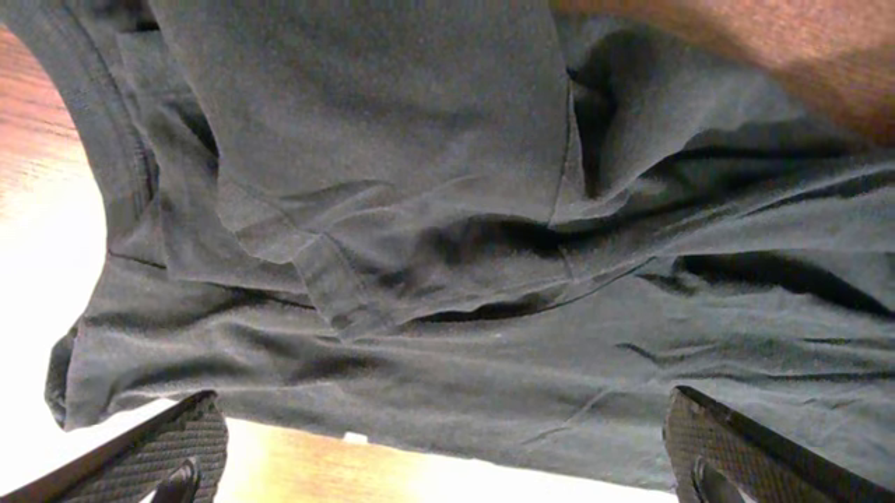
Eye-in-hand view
> how much sideways and how much vertical for the gripper to target the wrinkled fabric at <418, 210>
Report lengths in millimetres.
11 left / 11 up
> What's the camera depth reading for the wrinkled fabric at <418, 210>, in millimetres? Digits only.
170
